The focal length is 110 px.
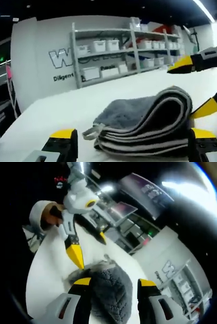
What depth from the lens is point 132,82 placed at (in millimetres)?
837

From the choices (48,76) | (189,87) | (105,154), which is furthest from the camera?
(48,76)

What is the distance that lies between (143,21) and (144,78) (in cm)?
377.3

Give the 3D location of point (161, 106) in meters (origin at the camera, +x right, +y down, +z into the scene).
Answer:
(0.063, 0.031, 0.118)

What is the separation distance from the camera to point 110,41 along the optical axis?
2342 mm

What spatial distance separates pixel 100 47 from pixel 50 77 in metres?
1.38

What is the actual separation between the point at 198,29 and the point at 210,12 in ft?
5.49

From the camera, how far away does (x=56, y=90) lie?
2.46m

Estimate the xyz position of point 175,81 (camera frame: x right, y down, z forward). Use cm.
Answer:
(39.4, 0.2, 56.5)

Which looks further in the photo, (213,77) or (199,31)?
(199,31)

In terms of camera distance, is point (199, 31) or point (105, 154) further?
point (199, 31)

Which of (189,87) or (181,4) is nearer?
(189,87)

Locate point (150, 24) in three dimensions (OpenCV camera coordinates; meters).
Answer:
(1.665, -2.413, 3.872)

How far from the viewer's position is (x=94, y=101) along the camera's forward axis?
0.52 metres

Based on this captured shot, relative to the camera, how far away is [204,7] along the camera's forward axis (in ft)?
6.51

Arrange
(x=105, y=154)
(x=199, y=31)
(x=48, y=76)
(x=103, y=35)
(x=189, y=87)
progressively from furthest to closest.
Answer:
(x=199, y=31) → (x=103, y=35) → (x=48, y=76) → (x=189, y=87) → (x=105, y=154)

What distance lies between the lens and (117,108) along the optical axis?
21.7 cm

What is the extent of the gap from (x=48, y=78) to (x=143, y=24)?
3080 mm

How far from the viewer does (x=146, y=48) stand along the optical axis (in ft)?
9.69

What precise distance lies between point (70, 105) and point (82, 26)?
2742 millimetres

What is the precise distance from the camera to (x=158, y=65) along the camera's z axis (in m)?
3.27

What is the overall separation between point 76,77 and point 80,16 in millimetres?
1707

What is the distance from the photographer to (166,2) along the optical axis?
2.43 metres
